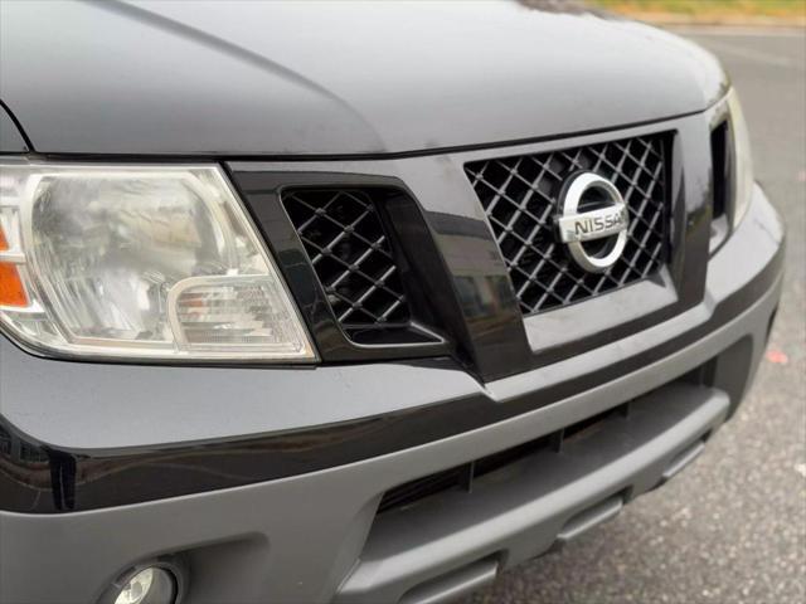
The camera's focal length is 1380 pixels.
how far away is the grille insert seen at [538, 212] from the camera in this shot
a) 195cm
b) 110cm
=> a
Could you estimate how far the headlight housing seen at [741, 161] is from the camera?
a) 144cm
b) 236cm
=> b
